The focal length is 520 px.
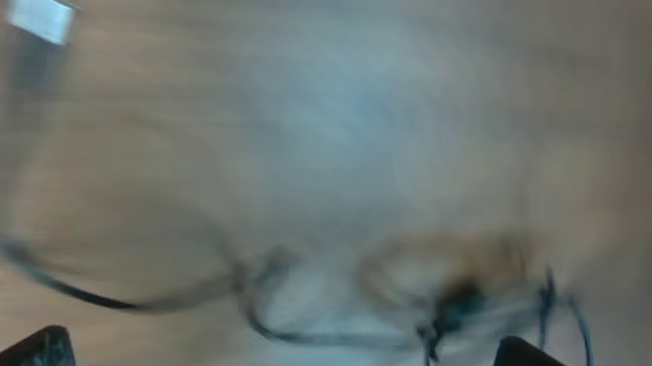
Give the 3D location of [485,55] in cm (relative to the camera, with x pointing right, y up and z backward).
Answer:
(9.2, 7.4, -30.5)

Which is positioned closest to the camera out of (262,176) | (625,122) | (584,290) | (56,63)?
(56,63)

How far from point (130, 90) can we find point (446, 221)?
0.21 metres

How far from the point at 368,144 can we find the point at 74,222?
0.15 metres

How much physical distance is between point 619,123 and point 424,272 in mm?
222

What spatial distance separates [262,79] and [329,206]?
80mm

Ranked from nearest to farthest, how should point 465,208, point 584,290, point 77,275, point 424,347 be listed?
point 77,275
point 465,208
point 424,347
point 584,290

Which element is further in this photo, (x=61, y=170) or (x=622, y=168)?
(x=622, y=168)

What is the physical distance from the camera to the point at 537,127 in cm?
36.2

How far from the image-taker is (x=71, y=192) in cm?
19.0

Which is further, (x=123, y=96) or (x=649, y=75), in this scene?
(x=649, y=75)

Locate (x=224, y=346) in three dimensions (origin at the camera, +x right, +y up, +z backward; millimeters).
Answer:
(-51, -82, -258)

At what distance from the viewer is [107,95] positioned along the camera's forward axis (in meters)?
0.19

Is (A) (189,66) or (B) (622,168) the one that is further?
(B) (622,168)

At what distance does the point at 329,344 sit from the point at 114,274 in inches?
5.61

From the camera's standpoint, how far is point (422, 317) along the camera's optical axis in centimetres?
35.2

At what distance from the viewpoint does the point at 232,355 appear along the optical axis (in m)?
0.26

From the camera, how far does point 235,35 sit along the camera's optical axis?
21.0 centimetres

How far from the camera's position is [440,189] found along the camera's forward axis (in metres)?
0.32

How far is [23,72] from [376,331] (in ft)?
0.81

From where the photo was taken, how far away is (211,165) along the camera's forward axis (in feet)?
0.73

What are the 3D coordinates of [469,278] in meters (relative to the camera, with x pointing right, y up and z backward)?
(0.099, -0.067, -0.370)

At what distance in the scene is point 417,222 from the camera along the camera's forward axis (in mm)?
317
